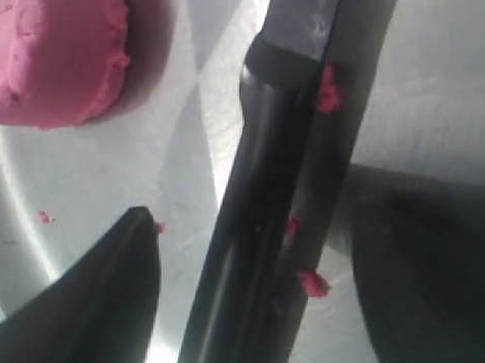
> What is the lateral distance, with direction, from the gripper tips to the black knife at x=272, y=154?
right: 5 millimeters
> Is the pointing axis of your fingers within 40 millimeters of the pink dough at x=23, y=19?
no
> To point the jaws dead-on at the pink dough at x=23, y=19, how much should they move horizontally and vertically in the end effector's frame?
left: 59 millimeters and up: 54 millimeters
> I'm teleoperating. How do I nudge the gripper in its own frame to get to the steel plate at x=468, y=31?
right: 47 millimeters, up: 56 millimeters and forward: 8 millimeters
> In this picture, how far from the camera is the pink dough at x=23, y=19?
135 millimeters
